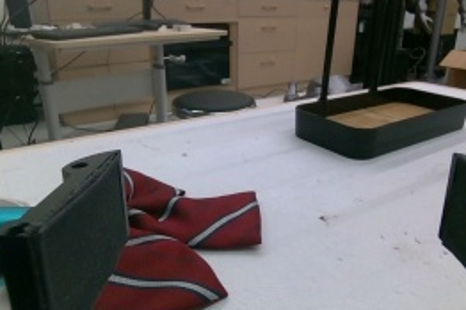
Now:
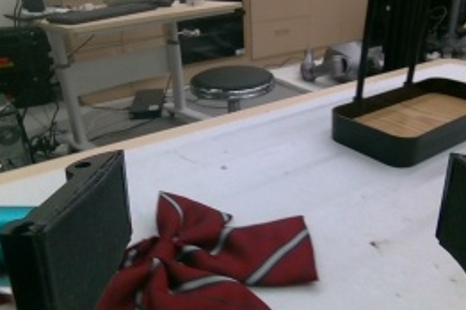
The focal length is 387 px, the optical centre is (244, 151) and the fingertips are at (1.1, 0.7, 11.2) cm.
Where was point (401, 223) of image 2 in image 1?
[352, 202]
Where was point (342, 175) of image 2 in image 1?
[300, 163]
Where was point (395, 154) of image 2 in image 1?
[354, 147]
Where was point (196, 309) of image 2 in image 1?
[133, 261]
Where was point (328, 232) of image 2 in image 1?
[279, 207]
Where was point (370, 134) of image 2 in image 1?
[331, 128]
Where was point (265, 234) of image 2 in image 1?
[213, 203]
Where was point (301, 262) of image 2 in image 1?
[246, 228]
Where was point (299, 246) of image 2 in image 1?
[246, 215]
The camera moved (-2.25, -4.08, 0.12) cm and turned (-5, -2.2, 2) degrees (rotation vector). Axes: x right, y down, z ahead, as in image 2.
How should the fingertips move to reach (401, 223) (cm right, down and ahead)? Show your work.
In image 1: (352, 202)
Lens distortion: small
Corrected for the turn = (352, 202) rotated by (5, 2.2, -2) degrees = (368, 164)
Parallax in y = 164 - 223 = -59 px
Pixels from centre = 164 - 151 = 13 px
Depth = (focal length * move down - pixels from centre * move ahead) / parallax = (387 * (-4.08) - 13 * 0.12) / (-59) = (-1578.96 - 1.56) / (-59) = -1580.52 / (-59) = 26.8 cm
Right of the camera = (x - centre x) * depth / focal length = (401 - 244) * 26.8 / 387 = 10.9 cm
Down from the camera = (y - centre y) * depth / focal length = (223 - 151) * 26.8 / 387 = 5.0 cm
From the fingertips = (right, down, depth) - fingertips = (10.9, 5.0, 26.8) - (1.1, 0.7, 11.2) = (9.8, 4.3, 15.6) cm
Between the fingers? no
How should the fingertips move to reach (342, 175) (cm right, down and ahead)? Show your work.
In image 1: (300, 163)
Lens distortion: small
Corrected for the turn = (300, 163) rotated by (5, 2.2, -2) degrees = (315, 127)
Parallax in y = 127 - 175 = -48 px
Pixels from centre = 127 - 151 = -24 px
Depth = (focal length * move down - pixels from centre * move ahead) / parallax = (387 * (-4.08) - (-24) * 0.12) / (-48) = (-1578.96 - (-2.88)) / (-48) = -1576.08 / (-48) = 32.8 cm
Right of the camera = (x - centre x) * depth / focal length = (342 - 244) * 32.8 / 387 = 8.3 cm
Down from the camera = (y - centre y) * depth / focal length = (175 - 151) * 32.8 / 387 = 2.0 cm
From the fingertips = (right, down, depth) - fingertips = (8.3, 2.0, 32.8) - (1.1, 0.7, 11.2) = (7.2, 1.3, 21.6) cm
Between the fingers? no
